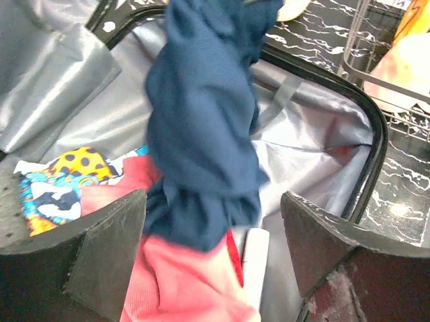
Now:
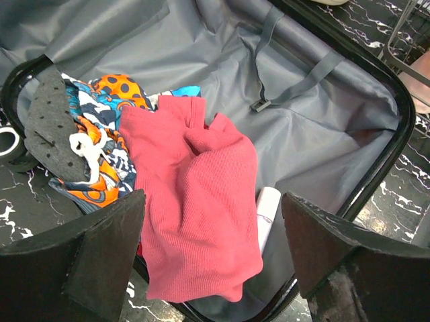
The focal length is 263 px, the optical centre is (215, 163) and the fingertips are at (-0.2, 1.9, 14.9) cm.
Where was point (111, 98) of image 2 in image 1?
[72, 177]
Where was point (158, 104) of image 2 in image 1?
[123, 168]
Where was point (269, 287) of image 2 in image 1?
out of view
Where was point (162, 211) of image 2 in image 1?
[135, 295]
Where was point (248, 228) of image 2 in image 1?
[237, 282]
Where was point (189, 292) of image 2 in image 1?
out of view
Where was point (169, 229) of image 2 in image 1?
[147, 310]
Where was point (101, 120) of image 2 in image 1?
[61, 206]
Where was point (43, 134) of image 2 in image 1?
out of view
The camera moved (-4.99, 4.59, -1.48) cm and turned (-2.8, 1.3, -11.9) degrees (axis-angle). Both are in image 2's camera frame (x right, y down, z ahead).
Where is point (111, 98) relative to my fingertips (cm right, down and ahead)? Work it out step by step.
Match in image 1: (72, 177)
Lens distortion: small
Without the rotation = (72, 177) rotated by (2.8, -1.3, 11.9) degrees = (66, 134)
Shift in x = 66 - 111 = -45 px
Pixels from centre = 66 - 215 = -149 px
Depth = (focal length * move right - pixels from centre * move ahead) / shift = (263 * (-4.99) - (-149) * (-1.48)) / (-45) = (-1312.37 - 220.52) / (-45) = -1532.89 / (-45) = 34.1 cm
Right of the camera ~ -13.6 cm
Down from the camera ~ -8.5 cm
Offset = (right, down, depth) - fingertips = (-13.6, -8.5, 34.1) - (-0.2, 1.9, 14.9) = (-13.4, -10.4, 19.2) cm
Between the fingers? no
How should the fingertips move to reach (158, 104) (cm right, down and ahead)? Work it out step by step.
Match in image 1: (123, 168)
Lens distortion: small
Without the rotation = (123, 168) rotated by (2.8, -1.3, 11.9) degrees = (118, 135)
Shift in x = 118 - 158 = -40 px
Pixels from centre = 118 - 215 = -97 px
Depth = (focal length * move right - pixels from centre * move ahead) / shift = (263 * (-4.99) - (-97) * (-1.48)) / (-40) = (-1312.37 - 143.56) / (-40) = -1455.93 / (-40) = 36.4 cm
Right of the camera ~ -8.0 cm
Down from the camera ~ -8.2 cm
Offset = (right, down, depth) - fingertips = (-8.0, -8.2, 36.4) - (-0.2, 1.9, 14.9) = (-7.8, -10.1, 21.5) cm
Between the fingers? no
